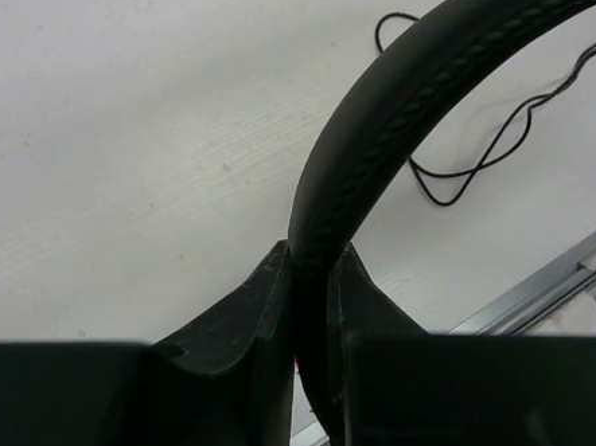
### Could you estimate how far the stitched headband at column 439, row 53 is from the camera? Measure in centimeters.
9.3

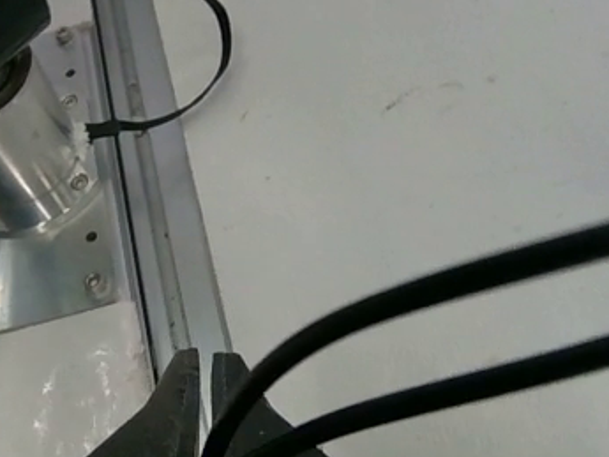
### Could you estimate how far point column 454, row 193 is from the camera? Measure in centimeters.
36.0

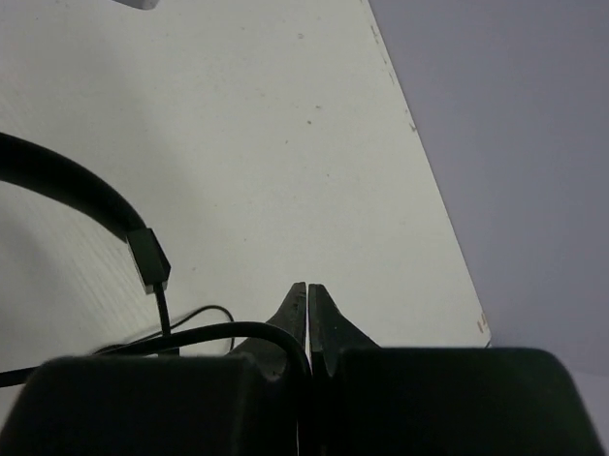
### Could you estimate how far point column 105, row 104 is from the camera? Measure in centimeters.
33.5

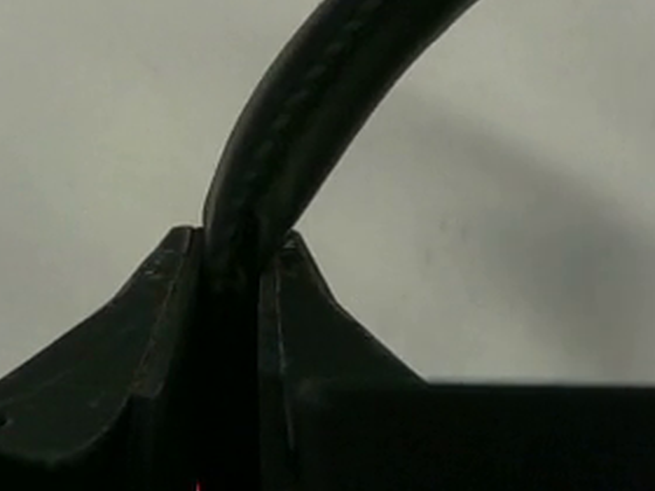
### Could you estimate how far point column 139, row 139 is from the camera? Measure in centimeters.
35.1

